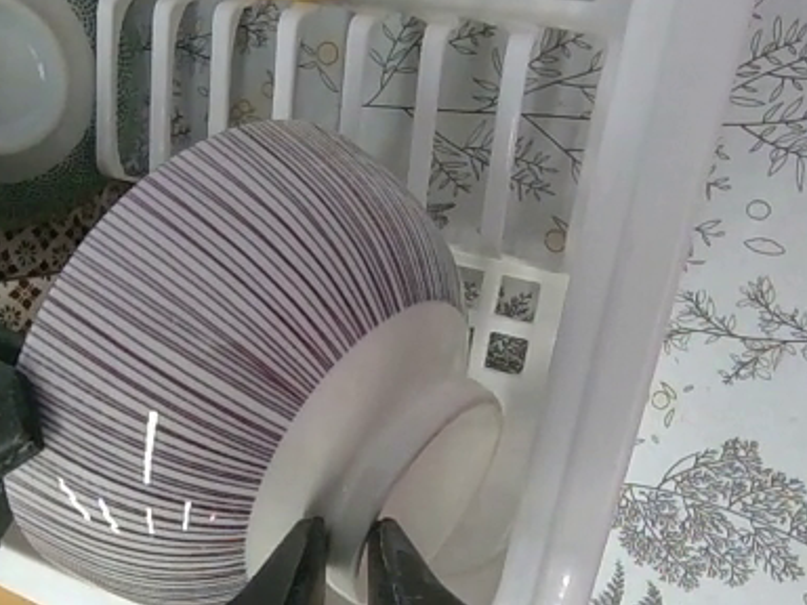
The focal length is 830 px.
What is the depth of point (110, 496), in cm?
14.4
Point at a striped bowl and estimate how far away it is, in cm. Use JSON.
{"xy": [246, 353], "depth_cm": 14.0}
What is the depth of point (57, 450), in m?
0.14
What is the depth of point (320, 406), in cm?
14.4
